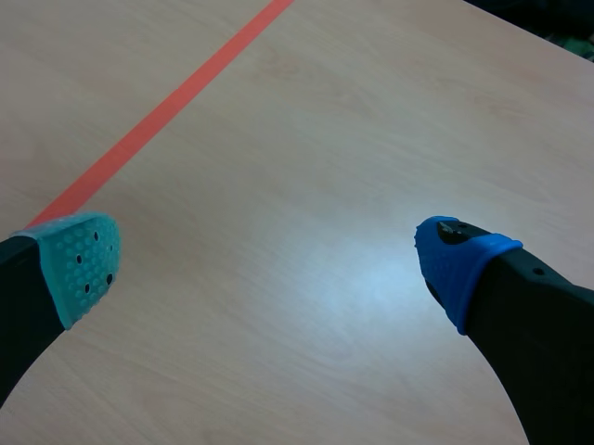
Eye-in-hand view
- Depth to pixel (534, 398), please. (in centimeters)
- 7.2cm from the camera.
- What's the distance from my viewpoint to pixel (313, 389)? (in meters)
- Around 0.258m.
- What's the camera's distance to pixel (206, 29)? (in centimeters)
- Close to 40.9cm.
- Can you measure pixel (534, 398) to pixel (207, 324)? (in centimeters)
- roughly 23.1cm
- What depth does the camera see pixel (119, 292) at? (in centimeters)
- I'd say 26.7cm.
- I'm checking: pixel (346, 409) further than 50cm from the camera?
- No
